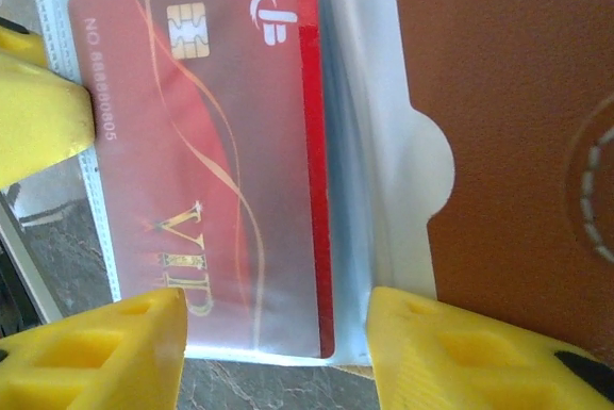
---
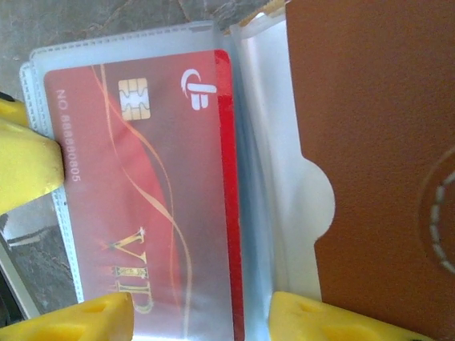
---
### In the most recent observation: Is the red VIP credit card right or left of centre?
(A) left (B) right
(A) left

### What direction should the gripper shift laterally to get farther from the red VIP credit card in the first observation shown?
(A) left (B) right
(B) right

